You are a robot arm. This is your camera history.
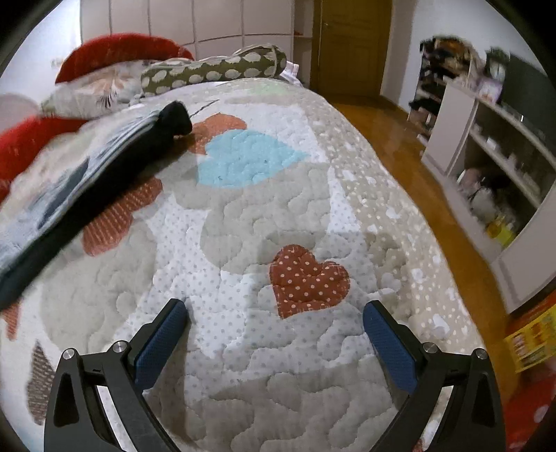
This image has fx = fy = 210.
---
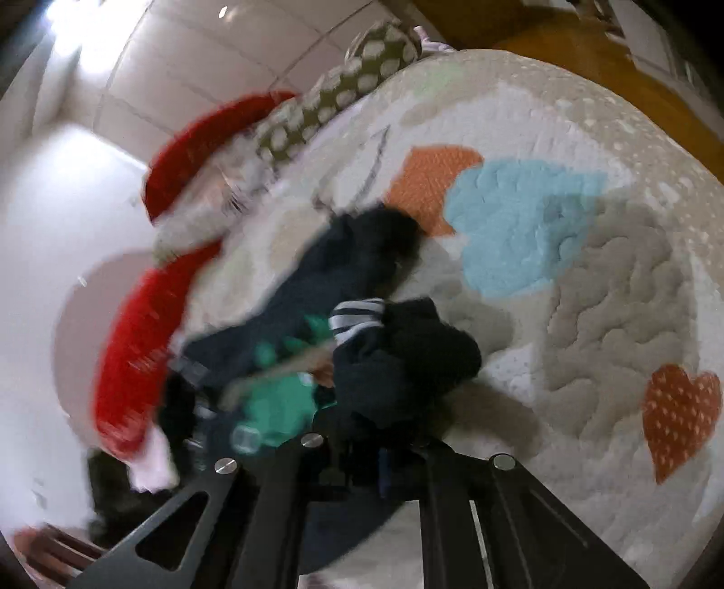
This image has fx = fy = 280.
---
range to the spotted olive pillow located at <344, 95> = 392 mm
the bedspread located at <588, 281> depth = 87 mm
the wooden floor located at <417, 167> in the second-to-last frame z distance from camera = 1184 mm
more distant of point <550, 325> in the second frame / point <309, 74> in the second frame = Point <309, 74> in the second frame
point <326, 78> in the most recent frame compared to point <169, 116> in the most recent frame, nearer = Point <326, 78> in the most recent frame
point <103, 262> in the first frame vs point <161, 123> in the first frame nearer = Point <103, 262> in the first frame
